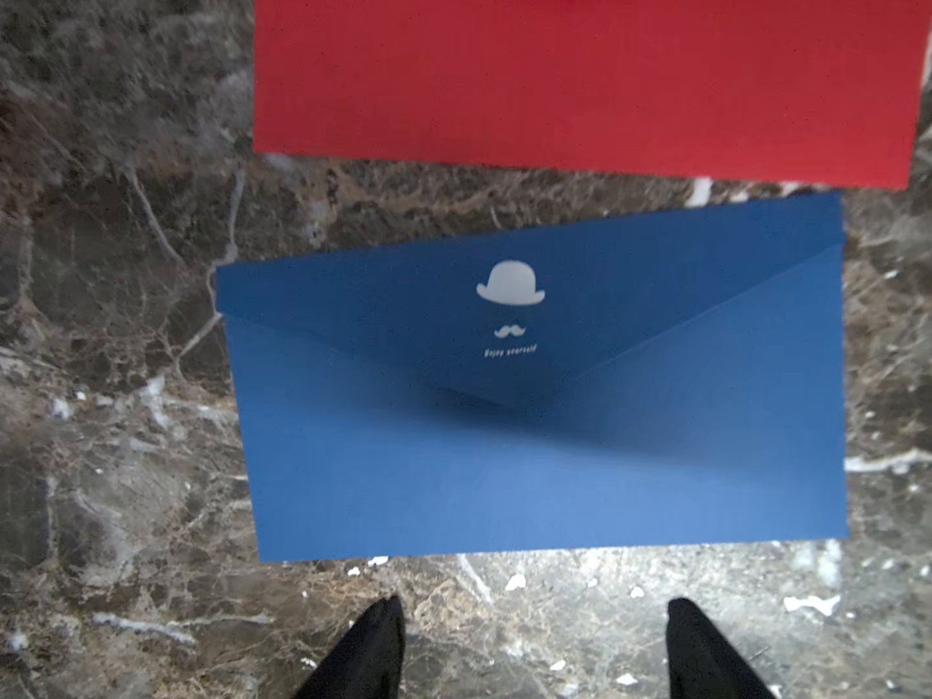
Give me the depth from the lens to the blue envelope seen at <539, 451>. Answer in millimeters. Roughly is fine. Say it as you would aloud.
One hundred sixty millimetres.

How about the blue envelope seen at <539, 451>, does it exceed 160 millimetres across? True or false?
False.

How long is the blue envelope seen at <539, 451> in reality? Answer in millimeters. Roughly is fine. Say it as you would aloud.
Two hundred twenty millimetres.

